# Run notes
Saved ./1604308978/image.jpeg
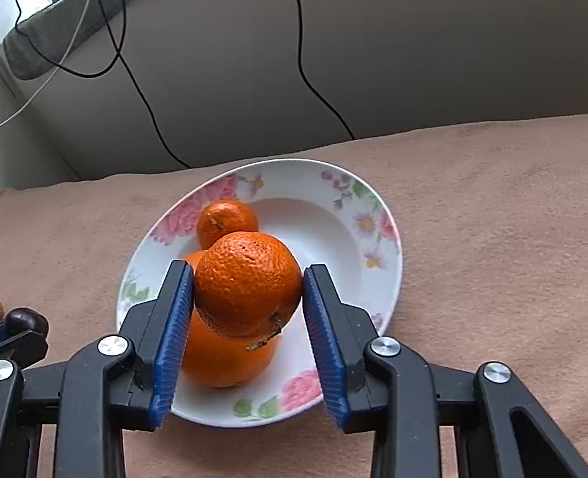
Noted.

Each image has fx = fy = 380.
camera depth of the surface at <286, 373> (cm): 19.2
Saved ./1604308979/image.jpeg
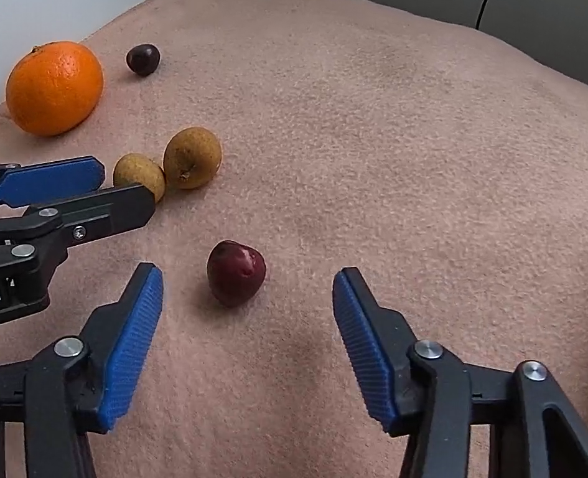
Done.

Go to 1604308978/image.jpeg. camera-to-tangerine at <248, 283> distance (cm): 11.1
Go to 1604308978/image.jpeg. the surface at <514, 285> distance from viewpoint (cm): 19.4
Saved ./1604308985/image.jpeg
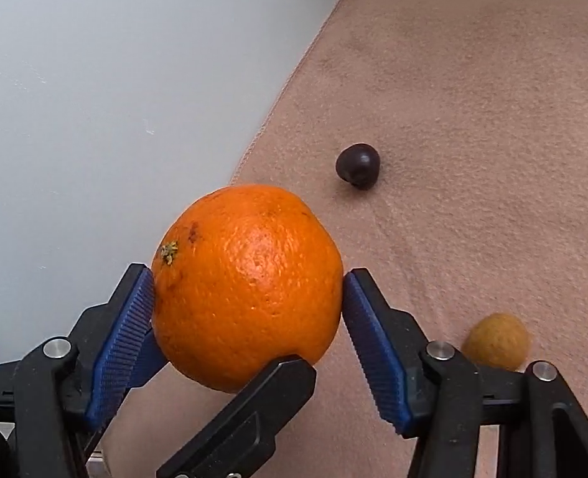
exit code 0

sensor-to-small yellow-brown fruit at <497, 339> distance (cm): 11.9
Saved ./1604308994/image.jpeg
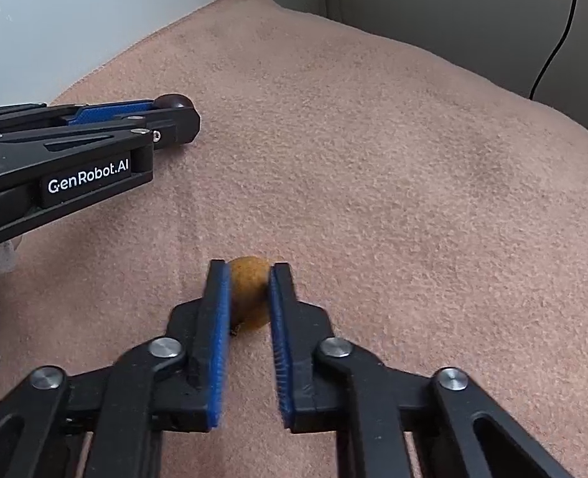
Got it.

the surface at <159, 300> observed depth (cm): 15.2
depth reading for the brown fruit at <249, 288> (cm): 12.6
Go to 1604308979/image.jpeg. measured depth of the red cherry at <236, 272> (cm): 13.6
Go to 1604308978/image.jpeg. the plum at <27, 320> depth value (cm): 17.8
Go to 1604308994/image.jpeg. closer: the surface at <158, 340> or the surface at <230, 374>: surface at <158, 340>
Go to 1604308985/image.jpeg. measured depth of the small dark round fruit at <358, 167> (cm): 19.2
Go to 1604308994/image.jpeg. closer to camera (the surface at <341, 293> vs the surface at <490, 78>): surface at <341, 293>
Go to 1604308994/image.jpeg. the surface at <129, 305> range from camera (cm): 15.1
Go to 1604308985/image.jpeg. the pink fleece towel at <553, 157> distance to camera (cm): 13.8
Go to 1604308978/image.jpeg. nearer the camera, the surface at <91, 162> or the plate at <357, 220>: plate at <357, 220>
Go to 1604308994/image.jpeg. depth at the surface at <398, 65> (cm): 21.5
